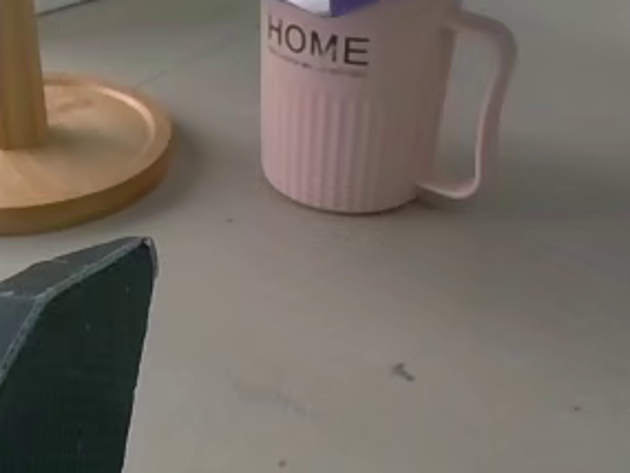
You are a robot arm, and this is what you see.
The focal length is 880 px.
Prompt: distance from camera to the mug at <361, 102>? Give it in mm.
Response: 321 millimetres.

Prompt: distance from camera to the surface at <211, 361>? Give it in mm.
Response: 275 millimetres.

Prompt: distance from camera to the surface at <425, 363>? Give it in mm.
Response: 276 millimetres.

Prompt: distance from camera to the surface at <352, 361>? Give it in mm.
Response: 276 millimetres.

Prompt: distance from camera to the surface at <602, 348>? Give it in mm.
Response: 285 millimetres.

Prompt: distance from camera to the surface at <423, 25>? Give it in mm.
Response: 306 millimetres.

